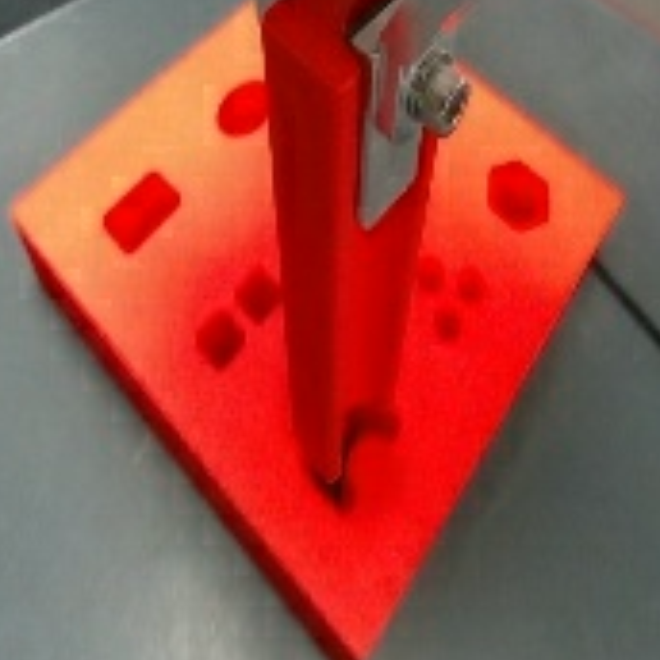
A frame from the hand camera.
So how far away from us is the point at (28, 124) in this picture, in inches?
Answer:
15 in.
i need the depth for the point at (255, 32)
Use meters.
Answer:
0.35 m.
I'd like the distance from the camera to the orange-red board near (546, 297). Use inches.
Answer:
12 in.
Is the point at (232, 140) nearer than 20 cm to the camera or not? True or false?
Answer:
False.
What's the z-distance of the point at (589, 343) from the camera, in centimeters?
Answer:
35 cm.
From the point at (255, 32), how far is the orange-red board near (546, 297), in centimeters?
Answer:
20 cm.
